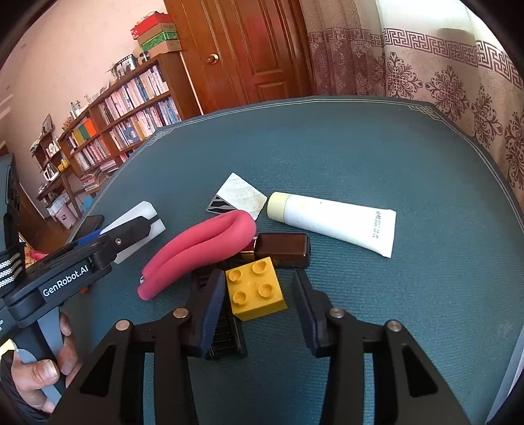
A grasp on the yellow block at pixel (255, 294) requires a jaw opening of about 3.0 cm.
Measured from the camera, the yellow block at pixel (255, 294) is 11.3 cm away.
